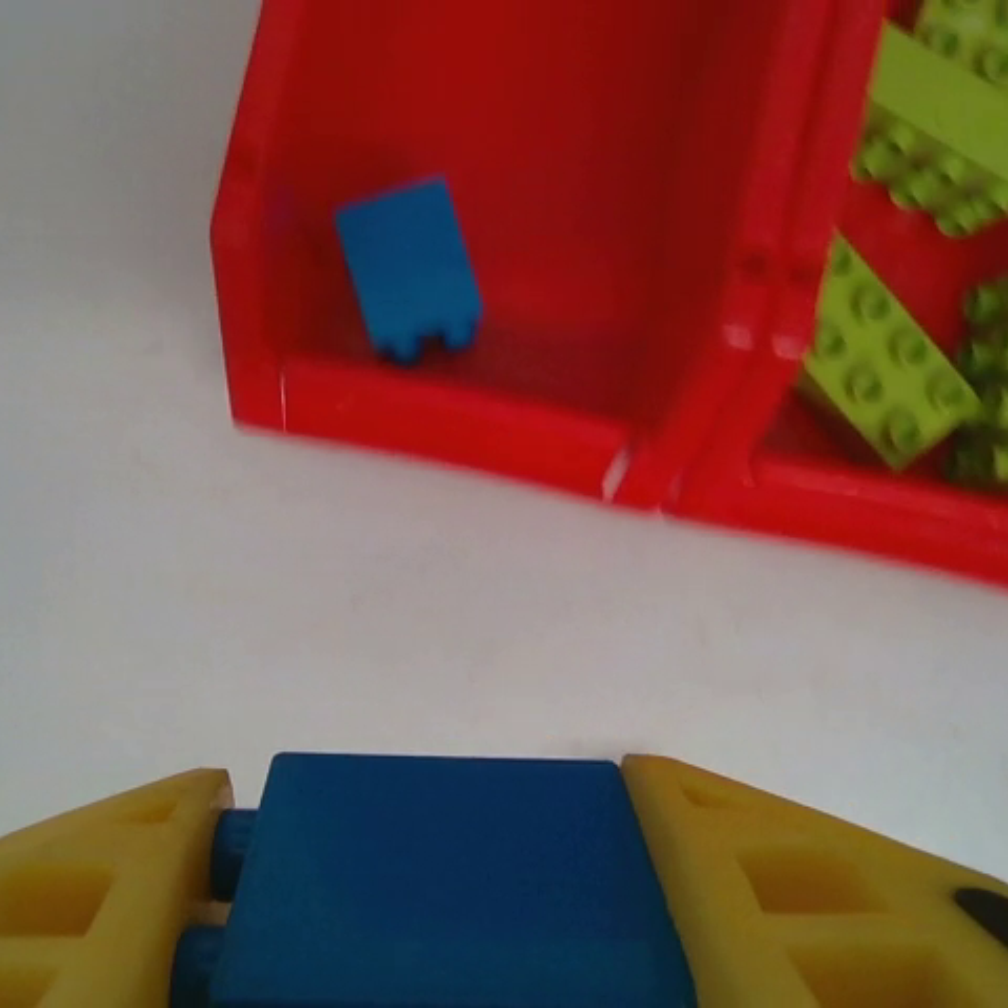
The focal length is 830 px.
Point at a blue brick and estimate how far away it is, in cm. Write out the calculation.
Location: (408, 263)
Opposite edges: (388, 194), (431, 337)
Apparent size = sqrt((431 - 388)**2 + (337 - 194)**2) = 149 px
Physical size ~ 4.0 cm
Depth = focal length * physical size / apparent size = 830 * 4.0 / 149 = 22.3 cm
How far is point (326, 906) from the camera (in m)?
0.07
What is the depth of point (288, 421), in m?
0.22
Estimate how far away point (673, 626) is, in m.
0.26
